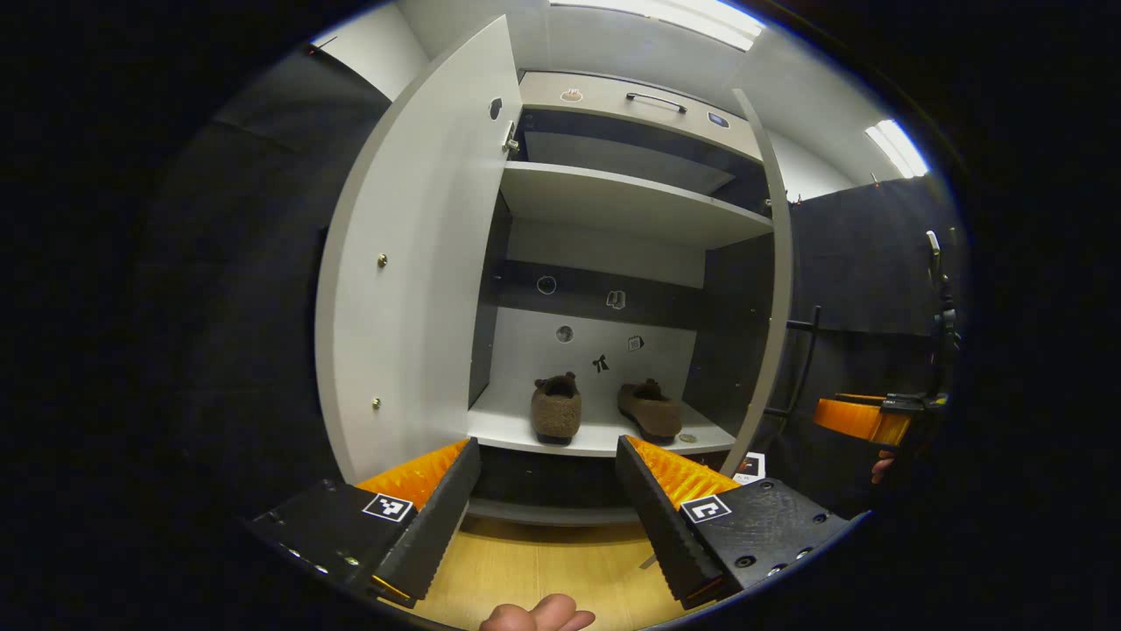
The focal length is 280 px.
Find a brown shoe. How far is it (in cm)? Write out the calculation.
Position in the image: (558, 401)
Edge pixels: (532, 407), (581, 407)
Size in the image = 581 - 532 = 49 px
Physical size ≈ 7.4 cm
Distance = focal length · physical size / size in the image = 280 · 7.4 / 49 = 42.3 cm
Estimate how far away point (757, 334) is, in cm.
41.1
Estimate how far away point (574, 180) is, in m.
0.36
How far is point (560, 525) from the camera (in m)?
0.35
